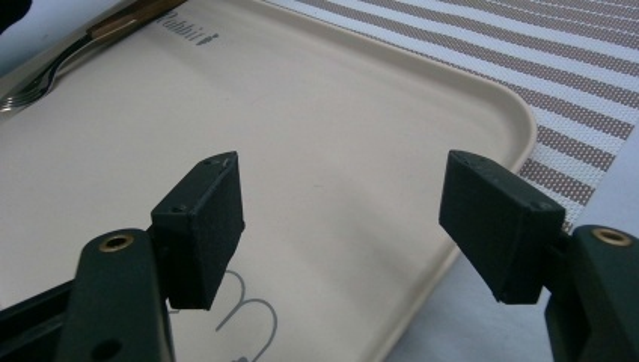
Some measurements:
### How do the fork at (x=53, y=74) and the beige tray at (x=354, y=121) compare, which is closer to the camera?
the beige tray

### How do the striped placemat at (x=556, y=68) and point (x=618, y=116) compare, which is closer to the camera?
point (x=618, y=116)

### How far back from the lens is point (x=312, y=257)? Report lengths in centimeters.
approx. 15.3 centimeters

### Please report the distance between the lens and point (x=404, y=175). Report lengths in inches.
approx. 6.6 inches

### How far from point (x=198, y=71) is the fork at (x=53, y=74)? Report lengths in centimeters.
approx. 14.6 centimeters

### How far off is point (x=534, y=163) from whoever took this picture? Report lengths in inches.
approx. 6.3 inches

